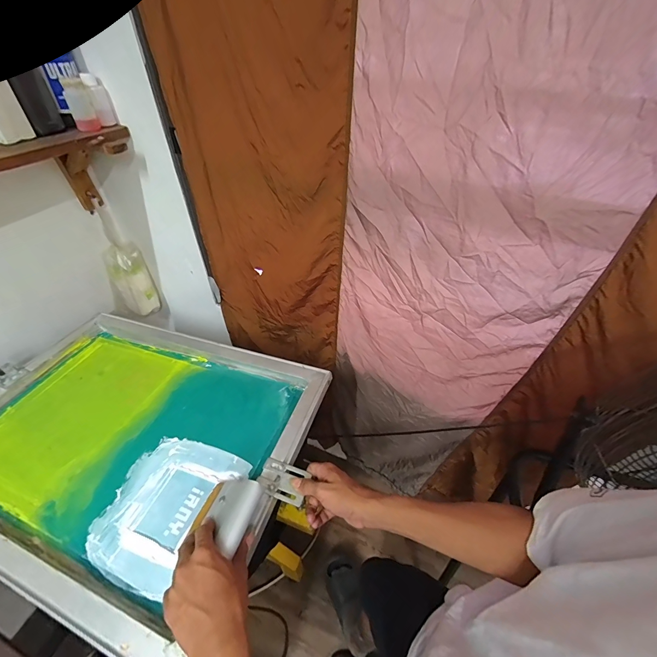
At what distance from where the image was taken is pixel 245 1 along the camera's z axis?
1.543ft

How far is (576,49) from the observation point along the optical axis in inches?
13.17

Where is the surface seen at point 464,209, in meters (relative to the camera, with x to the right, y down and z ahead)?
(0.216, -0.188, 0.491)

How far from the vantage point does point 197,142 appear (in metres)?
0.672

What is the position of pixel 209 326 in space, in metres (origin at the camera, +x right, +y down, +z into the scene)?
(-0.426, -0.007, 1.112)

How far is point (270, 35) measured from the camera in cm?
48.8

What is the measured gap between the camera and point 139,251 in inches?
38.84

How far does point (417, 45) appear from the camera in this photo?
41.5 centimetres

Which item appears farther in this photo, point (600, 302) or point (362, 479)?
point (362, 479)

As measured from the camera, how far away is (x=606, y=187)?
15.99 inches

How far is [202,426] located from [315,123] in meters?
0.591

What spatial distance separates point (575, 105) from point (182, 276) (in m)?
0.989

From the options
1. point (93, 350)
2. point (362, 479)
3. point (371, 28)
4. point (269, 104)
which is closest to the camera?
point (371, 28)

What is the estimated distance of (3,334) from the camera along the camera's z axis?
77.3cm

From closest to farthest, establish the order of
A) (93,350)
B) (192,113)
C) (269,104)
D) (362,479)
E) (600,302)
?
(600,302) < (269,104) < (192,113) < (93,350) < (362,479)

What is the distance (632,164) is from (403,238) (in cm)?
30.7

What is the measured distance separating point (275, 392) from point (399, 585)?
0.500 meters

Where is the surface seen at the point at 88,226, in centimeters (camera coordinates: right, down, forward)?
(-68.8, -29.2, 88.9)

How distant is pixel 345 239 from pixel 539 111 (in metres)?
0.361

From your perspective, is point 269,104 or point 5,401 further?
point 5,401

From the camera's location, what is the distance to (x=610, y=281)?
0.461 metres

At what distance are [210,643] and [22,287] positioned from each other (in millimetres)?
944
